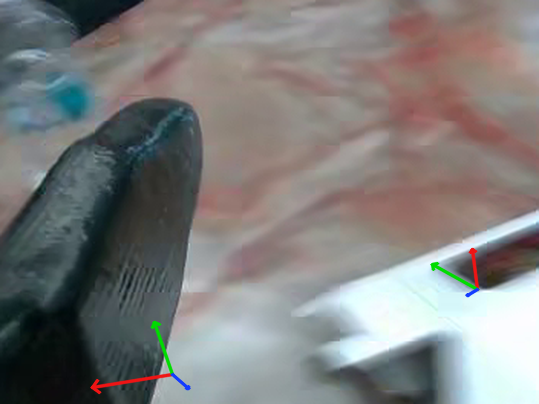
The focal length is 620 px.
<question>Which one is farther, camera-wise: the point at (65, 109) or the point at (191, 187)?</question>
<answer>point at (65, 109)</answer>
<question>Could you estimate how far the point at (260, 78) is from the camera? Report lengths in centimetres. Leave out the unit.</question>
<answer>49.8</answer>
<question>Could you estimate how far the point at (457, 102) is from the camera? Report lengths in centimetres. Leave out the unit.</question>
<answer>40.7</answer>
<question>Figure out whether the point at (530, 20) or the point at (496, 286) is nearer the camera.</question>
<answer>point at (496, 286)</answer>
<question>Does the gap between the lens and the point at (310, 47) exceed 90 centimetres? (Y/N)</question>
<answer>N</answer>
